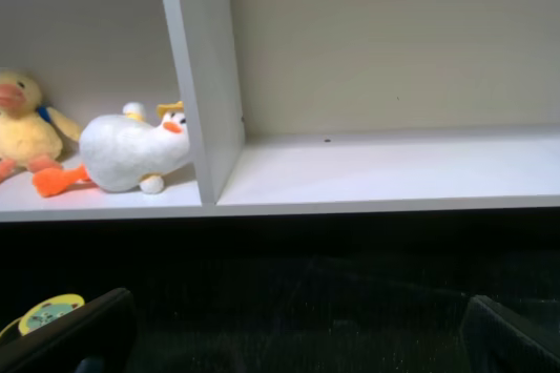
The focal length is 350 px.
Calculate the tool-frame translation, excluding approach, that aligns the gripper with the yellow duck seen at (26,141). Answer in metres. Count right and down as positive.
-0.31, 0.06

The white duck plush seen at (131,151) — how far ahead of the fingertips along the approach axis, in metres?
0.23

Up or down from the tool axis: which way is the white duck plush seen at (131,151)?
down

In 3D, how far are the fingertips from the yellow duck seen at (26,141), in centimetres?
43

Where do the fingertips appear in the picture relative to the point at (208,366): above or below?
above

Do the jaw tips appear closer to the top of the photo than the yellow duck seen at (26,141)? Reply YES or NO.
NO

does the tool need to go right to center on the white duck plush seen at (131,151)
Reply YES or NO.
NO

